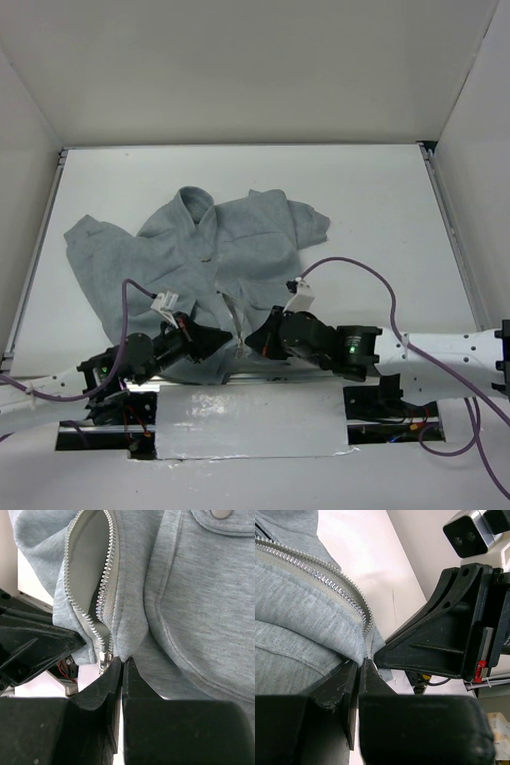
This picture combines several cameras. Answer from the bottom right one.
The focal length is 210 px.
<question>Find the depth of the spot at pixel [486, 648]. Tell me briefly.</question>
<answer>Maybe 18.1 cm.</answer>
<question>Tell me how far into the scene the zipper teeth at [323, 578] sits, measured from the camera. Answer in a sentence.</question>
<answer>It's roughly 13.1 cm from the lens.</answer>
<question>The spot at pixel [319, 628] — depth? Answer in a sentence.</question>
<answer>That's 12.2 cm.</answer>
